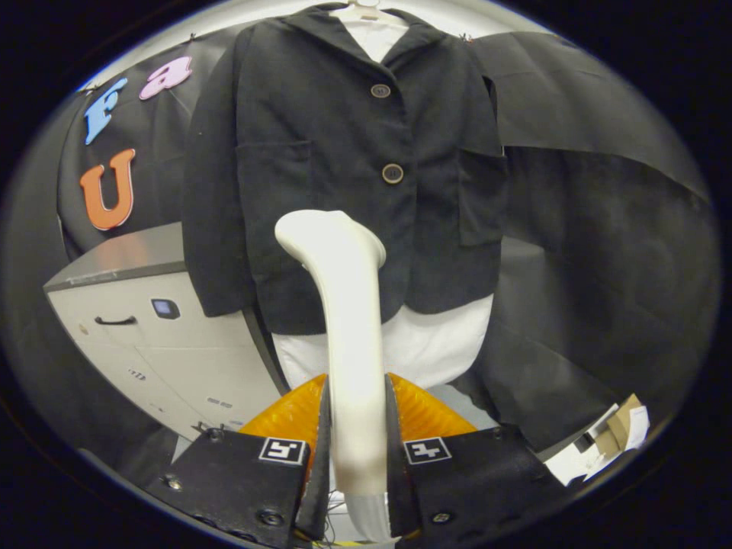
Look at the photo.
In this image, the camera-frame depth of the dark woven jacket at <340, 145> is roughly 8.4 inches.
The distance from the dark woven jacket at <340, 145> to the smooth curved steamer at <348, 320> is 7.7 inches.
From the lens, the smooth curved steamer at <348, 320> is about 5.2 inches away.
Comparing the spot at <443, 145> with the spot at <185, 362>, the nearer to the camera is the spot at <443, 145>.
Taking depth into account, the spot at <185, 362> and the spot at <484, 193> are 21.3 inches apart.
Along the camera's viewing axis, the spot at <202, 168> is 7.2 inches out.
